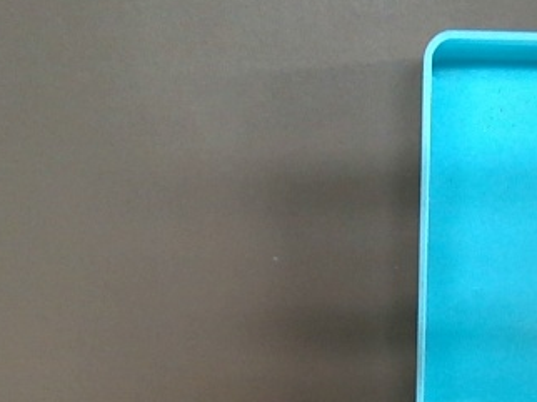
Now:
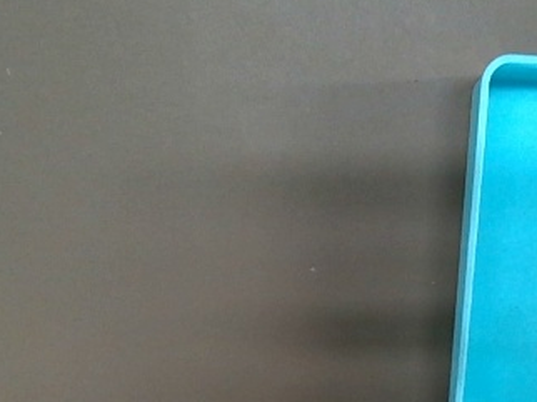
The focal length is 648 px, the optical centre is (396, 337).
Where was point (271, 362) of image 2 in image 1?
[238, 354]
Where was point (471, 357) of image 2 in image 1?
[438, 342]
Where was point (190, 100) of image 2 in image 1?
[142, 92]
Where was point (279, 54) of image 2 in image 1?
[229, 42]
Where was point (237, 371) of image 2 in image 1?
[205, 363]
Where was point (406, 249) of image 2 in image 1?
[367, 234]
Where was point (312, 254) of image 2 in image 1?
[273, 243]
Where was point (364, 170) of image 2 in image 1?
[321, 157]
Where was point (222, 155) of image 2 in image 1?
[177, 147]
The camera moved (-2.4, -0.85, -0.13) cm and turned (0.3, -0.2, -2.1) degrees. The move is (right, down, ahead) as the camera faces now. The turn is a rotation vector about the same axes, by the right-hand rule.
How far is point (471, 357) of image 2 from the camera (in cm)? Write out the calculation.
In image 1: (438, 342)
Lens distortion: small
Without the rotation = (438, 342) rotated by (-0.3, 0.2, 2.1) degrees = (440, 347)
Disparity in x = 440 - 471 = -31 px
Pixels from centre = 440 - 396 = 44 px
Depth = (focal length * move right - pixels from centre * move ahead) / disparity = (648 * (-2.4) - 44 * (-0.13)) / (-31) = (-1555.2 - (-5.72)) / (-31) = -1549.48 / (-31) = 50.0 cm
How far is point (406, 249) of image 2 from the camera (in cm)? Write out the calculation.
In image 1: (367, 234)
Lens distortion: small
Without the rotation = (367, 234) rotated by (-0.3, 0.2, 2.1) degrees = (373, 237)
Disparity in x = 373 - 406 = -33 px
Pixels from centre = 373 - 396 = -23 px
Depth = (focal length * move right - pixels from centre * move ahead) / disparity = (648 * (-2.4) - (-23) * (-0.13)) / (-33) = (-1555.2 - 2.99) / (-33) = -1558.19 / (-33) = 47.2 cm
